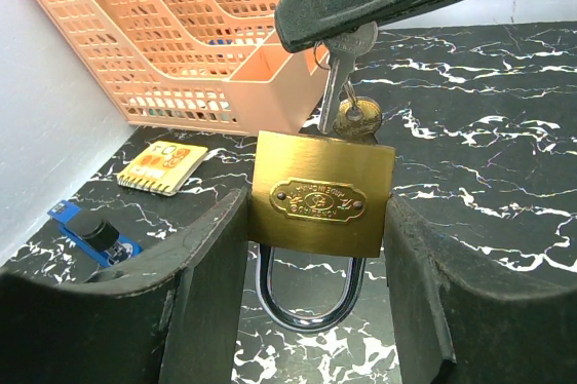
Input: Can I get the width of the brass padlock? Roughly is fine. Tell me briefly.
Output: That'd be about 45 millimetres.
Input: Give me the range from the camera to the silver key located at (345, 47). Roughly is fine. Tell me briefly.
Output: Maybe 135 millimetres.
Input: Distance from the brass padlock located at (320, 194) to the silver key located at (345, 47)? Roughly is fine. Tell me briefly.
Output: Approximately 50 millimetres.
